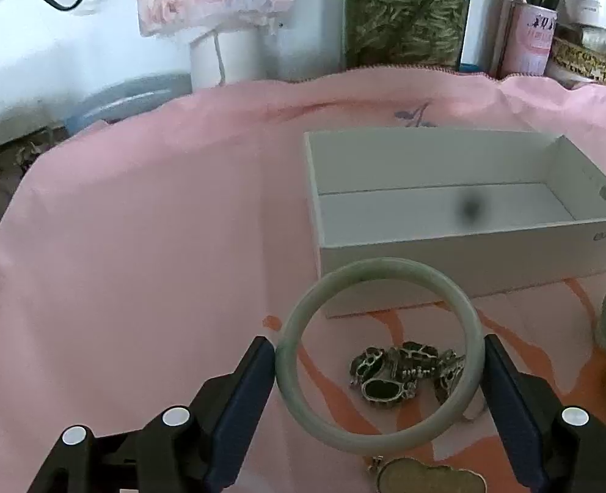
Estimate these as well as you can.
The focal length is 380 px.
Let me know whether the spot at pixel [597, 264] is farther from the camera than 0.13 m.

yes

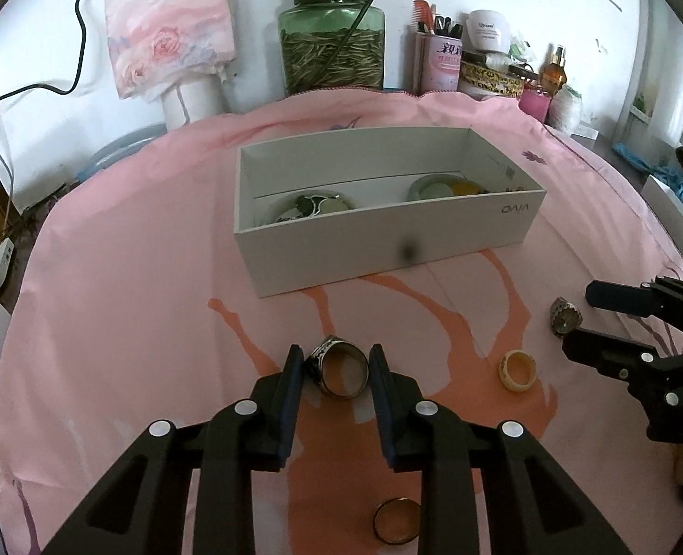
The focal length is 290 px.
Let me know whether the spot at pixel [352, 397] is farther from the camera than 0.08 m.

yes

